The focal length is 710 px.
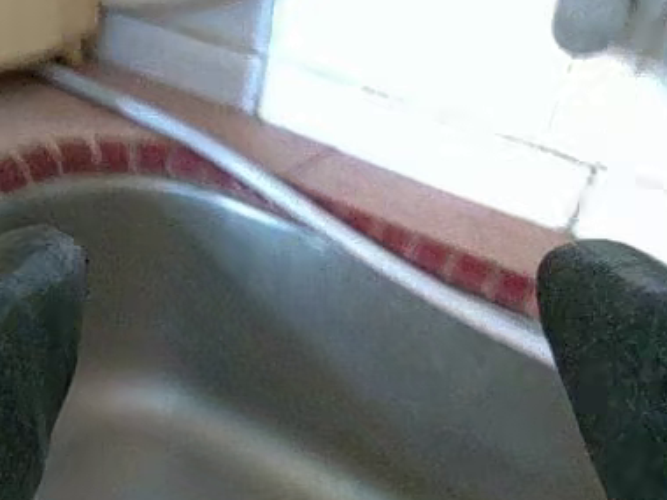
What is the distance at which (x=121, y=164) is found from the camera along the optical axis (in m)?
0.347

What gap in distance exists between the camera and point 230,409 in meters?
0.381

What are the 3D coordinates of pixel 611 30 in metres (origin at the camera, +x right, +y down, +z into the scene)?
(0.103, -0.082, 0.270)

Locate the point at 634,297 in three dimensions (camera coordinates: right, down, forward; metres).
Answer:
(0.034, 0.005, 0.083)

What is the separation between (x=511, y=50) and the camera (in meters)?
0.353

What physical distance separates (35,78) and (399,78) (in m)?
0.212

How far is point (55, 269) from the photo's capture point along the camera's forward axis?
8.6 cm

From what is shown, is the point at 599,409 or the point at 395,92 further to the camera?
the point at 395,92

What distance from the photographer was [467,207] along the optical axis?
37.6cm

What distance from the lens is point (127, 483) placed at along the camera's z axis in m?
0.366

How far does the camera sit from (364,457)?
0.359 m

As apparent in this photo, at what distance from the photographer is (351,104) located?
1.300 feet

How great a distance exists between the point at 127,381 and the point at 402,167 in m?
0.195

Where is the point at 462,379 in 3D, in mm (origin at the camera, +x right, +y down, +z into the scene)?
(56, 57, 317)

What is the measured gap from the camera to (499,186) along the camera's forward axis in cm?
37.9

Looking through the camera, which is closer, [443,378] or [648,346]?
[648,346]

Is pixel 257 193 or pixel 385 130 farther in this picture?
pixel 385 130

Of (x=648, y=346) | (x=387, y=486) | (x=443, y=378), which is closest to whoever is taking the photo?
(x=648, y=346)

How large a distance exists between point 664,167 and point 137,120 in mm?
266

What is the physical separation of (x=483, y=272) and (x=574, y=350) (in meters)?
0.228

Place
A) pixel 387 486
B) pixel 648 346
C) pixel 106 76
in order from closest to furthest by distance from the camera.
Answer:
pixel 648 346
pixel 387 486
pixel 106 76

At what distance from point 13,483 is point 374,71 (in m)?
0.341

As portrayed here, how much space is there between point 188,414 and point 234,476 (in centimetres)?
4.2
